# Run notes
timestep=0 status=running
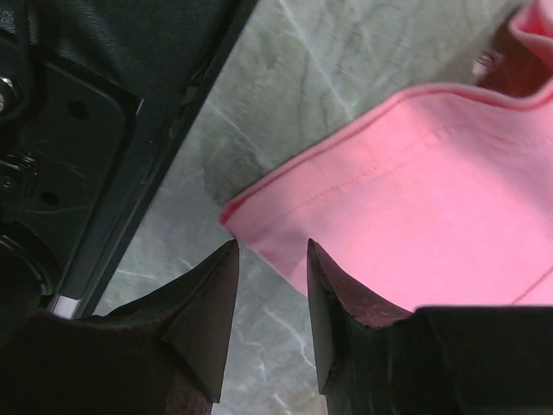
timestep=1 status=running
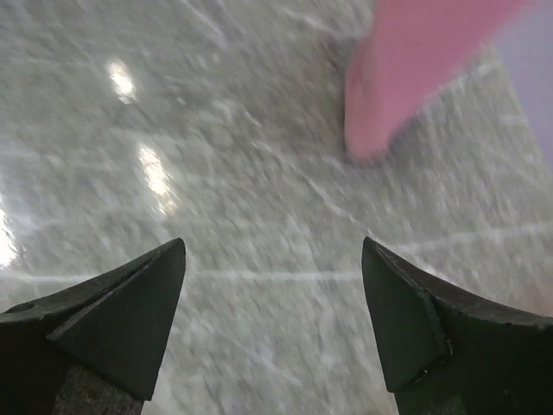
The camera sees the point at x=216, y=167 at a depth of 0.276 meters.
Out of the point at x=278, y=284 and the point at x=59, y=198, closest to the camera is the point at x=59, y=198.
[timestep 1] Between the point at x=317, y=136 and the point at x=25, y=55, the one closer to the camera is the point at x=25, y=55.
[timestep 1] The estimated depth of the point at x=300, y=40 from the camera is 0.338 meters.
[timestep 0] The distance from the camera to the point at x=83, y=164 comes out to 0.122 meters.
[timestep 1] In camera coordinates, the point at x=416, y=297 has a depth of 0.086 meters.
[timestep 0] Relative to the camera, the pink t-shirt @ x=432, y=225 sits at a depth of 0.156 meters.
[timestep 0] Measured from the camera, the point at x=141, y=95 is 0.114 meters away.
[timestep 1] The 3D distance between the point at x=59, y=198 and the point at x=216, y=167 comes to 0.112 meters.
